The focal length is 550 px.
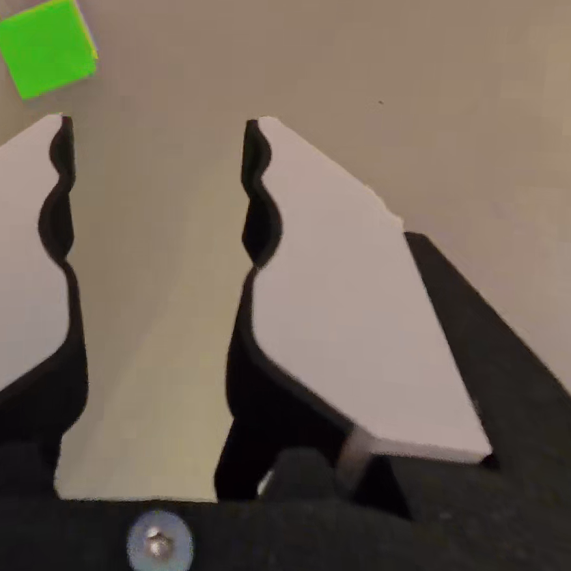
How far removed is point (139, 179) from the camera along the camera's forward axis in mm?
277

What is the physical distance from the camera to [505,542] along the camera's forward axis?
6.7cm

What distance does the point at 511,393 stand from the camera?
8.0cm

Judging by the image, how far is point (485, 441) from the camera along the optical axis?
74 mm
